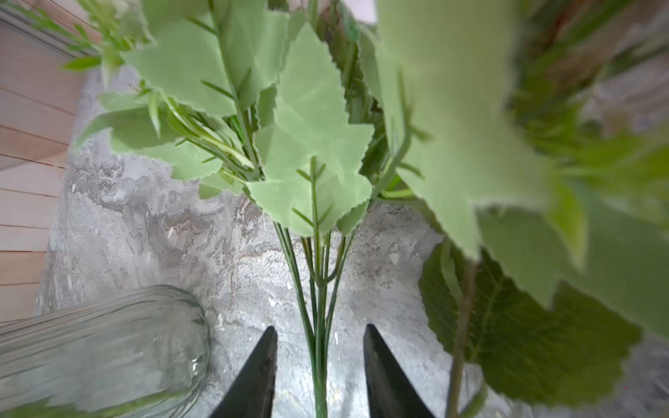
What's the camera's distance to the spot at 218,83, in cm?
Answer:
7.8 centimetres
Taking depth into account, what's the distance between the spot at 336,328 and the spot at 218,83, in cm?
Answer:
13.5 centimetres
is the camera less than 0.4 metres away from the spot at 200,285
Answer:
yes
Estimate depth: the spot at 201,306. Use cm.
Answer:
21.5 centimetres
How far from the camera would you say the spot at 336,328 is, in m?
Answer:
0.145 metres
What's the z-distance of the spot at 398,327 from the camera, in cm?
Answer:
12.7 centimetres
